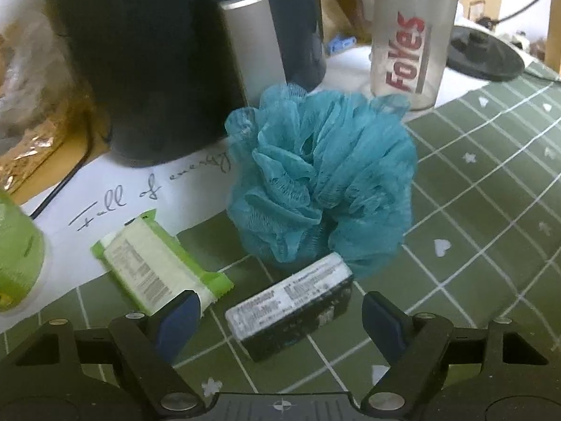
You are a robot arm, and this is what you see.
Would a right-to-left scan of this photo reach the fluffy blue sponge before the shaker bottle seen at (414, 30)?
No.

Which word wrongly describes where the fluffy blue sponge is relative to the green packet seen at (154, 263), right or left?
Left.

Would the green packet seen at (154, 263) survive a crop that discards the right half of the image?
Yes.

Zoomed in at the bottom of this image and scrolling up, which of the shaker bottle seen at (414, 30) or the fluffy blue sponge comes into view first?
The fluffy blue sponge.

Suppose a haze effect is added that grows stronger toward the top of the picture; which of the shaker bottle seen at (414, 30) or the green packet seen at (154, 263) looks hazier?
The shaker bottle.

